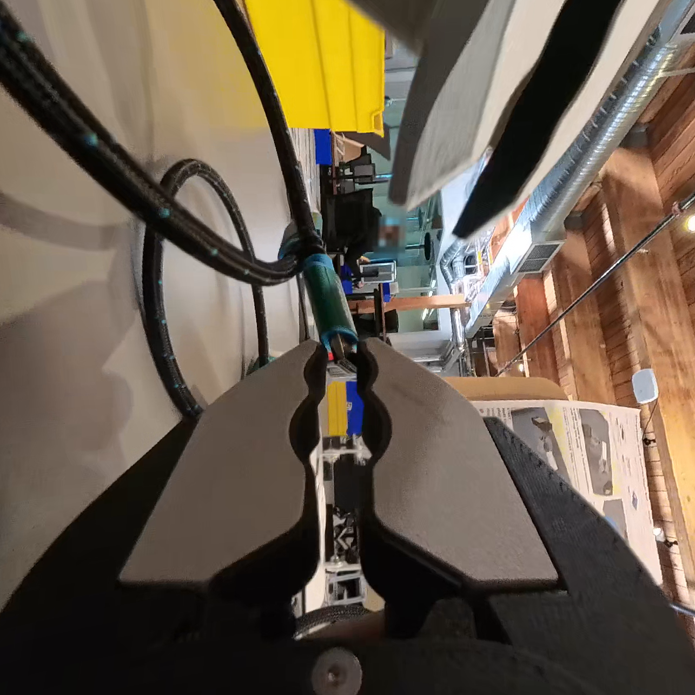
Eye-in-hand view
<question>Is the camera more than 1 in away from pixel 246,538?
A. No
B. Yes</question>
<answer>B.</answer>
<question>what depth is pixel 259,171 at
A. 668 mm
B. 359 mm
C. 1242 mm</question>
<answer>B.</answer>
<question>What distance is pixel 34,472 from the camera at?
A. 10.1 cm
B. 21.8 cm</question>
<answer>A.</answer>
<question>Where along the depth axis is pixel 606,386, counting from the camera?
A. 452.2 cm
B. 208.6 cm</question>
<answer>A.</answer>
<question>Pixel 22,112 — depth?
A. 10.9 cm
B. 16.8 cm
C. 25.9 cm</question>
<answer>A.</answer>
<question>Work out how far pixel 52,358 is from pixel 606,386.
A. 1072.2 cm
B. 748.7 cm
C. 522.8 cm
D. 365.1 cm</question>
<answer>C.</answer>
